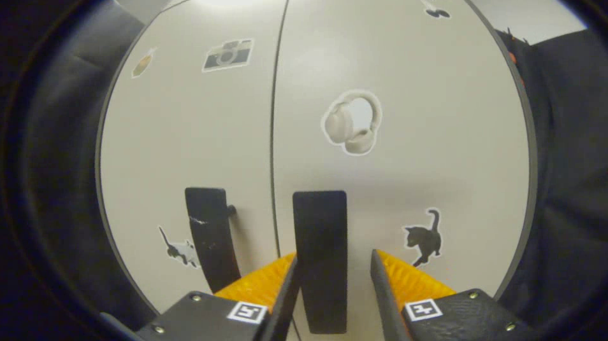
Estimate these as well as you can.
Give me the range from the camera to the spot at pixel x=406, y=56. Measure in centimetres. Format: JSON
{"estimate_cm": 13.5}
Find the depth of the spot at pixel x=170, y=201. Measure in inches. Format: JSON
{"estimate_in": 6.2}
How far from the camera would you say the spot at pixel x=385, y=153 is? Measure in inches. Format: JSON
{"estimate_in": 5.5}
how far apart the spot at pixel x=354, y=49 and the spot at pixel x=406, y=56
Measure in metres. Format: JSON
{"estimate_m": 0.047}
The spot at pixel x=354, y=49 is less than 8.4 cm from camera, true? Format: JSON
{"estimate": false}
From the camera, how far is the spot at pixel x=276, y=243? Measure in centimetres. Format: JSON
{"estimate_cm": 15.0}
